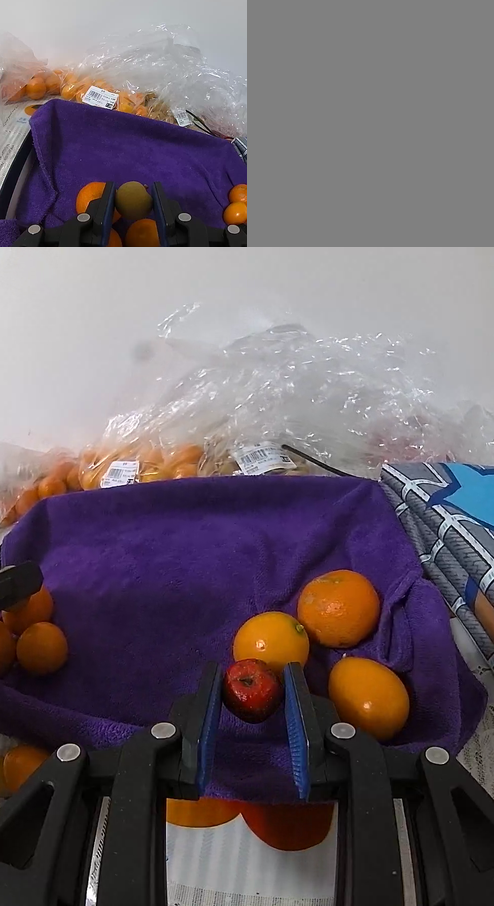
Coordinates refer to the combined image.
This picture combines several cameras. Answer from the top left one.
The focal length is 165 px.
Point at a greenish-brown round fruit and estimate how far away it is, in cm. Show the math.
Position in the image: (133, 201)
Edge pixels: (117, 211), (147, 191)
Span in the image = sqrt((147 - 117)^2 + (211 - 191)^2) = 36 px
True span ≈ 2.5 cm
Distance = focal length * true span / span in the image = 165 * 2.5 / 36 = 11.5 cm
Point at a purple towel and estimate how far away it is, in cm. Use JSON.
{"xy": [136, 151], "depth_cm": 22.7}
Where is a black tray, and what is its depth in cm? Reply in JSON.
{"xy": [5, 186], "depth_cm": 9.7}
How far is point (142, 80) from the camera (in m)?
0.316
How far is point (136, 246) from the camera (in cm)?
10.8
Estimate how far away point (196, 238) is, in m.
0.061
